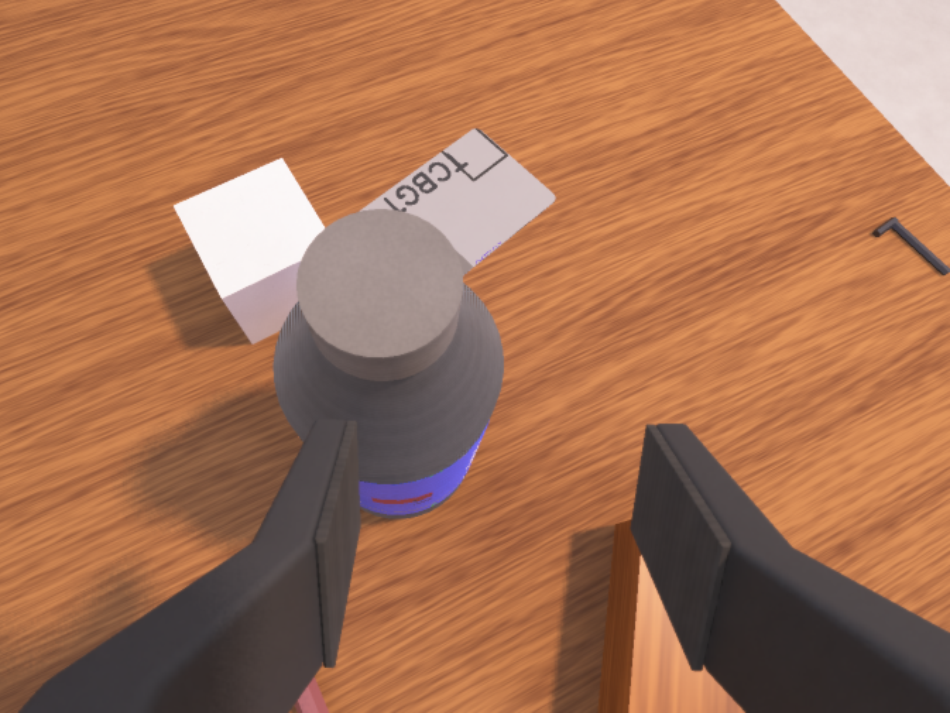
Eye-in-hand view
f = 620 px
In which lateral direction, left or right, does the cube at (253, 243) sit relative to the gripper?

Left, no doubt.

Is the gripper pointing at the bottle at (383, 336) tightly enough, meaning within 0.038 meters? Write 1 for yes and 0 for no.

1

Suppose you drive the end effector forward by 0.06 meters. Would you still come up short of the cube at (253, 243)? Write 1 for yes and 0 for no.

1

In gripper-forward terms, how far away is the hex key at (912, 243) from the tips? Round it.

Roughly 0.19 meters ahead of the tips.

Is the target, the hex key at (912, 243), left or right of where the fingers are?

The hex key at (912, 243)? right.

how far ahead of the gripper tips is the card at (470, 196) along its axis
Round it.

0.20 meters along the approach axis.

